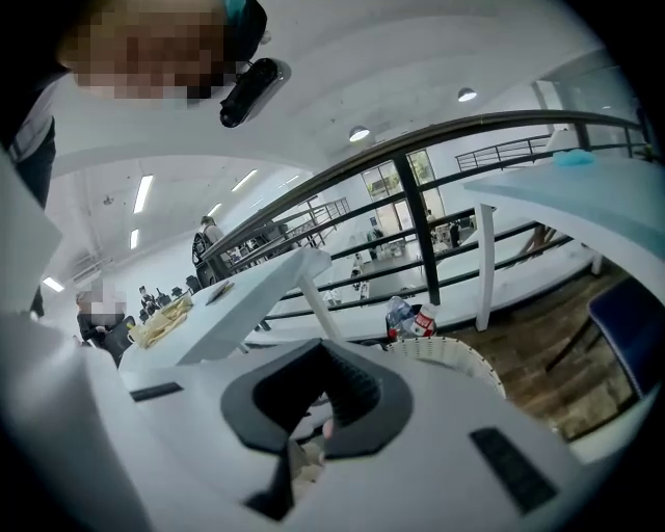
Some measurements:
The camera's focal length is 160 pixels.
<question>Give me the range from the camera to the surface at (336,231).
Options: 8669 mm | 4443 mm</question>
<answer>4443 mm</answer>
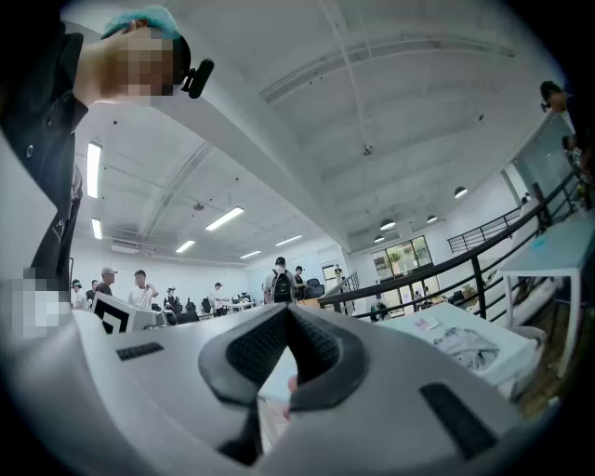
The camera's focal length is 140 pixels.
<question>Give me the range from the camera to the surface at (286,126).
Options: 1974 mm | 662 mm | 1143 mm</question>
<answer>1974 mm</answer>
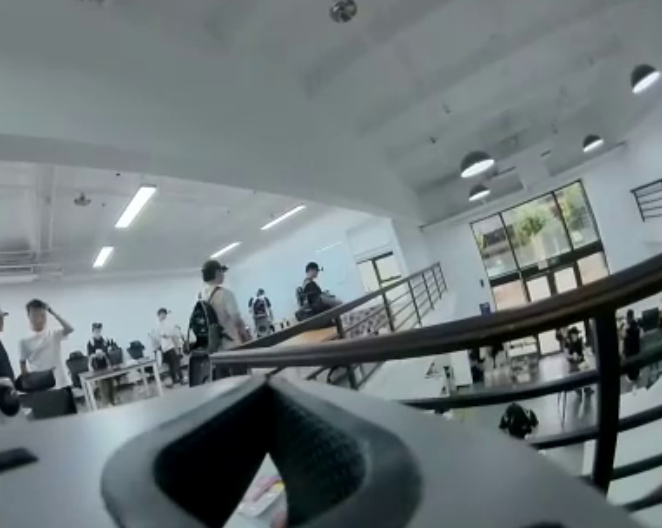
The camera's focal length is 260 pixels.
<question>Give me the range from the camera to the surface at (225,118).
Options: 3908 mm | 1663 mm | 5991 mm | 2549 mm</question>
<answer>1663 mm</answer>
